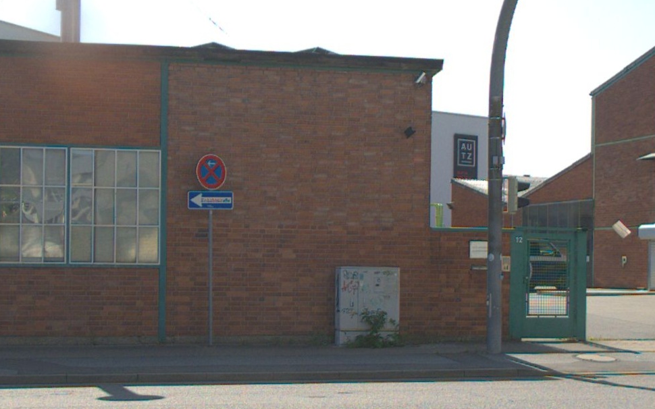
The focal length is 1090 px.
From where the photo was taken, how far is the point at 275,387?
14.8 metres

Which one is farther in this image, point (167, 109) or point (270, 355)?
point (167, 109)

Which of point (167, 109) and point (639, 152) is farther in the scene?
point (639, 152)

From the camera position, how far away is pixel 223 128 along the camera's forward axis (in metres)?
19.7

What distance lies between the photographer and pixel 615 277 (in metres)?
41.5

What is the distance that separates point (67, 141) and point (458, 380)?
7.96m

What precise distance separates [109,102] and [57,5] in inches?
80.9

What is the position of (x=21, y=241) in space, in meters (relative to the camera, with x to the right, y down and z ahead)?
(-5.34, 0.62, 18.76)

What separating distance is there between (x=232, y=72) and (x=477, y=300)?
6139 mm

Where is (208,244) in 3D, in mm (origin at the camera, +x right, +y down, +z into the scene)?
(-2132, 688, 19500)

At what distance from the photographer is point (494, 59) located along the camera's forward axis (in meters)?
19.2

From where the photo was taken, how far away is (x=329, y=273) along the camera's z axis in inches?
790

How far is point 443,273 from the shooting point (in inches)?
812

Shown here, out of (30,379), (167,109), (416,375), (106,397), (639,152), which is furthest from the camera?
(639,152)

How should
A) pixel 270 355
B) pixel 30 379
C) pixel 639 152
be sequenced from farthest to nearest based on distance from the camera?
pixel 639 152 → pixel 270 355 → pixel 30 379

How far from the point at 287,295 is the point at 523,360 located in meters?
4.41

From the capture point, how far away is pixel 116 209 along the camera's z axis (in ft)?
62.9

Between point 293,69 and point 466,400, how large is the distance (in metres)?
8.78

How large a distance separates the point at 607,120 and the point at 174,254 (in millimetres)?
26806

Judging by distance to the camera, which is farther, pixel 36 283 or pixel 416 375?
pixel 36 283

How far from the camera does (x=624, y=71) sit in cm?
4129

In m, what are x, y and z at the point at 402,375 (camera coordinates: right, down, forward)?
(1.12, 2.46, 16.47)

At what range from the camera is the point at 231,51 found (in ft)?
64.3
